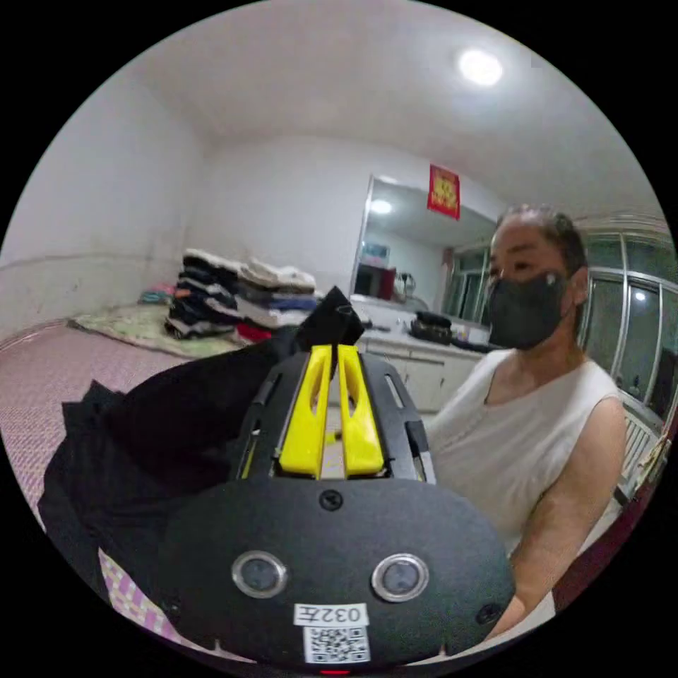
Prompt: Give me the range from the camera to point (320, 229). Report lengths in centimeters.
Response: Looks like 173.1 centimeters.

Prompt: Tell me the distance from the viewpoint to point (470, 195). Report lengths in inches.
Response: Roughly 63.7 inches.

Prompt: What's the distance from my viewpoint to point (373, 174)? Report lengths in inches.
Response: The depth is 61.5 inches.

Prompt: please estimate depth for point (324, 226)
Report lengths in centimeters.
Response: Maybe 172.7 centimeters.

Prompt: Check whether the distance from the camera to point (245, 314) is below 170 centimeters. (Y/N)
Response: Y

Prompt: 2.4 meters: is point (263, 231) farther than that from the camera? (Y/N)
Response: N

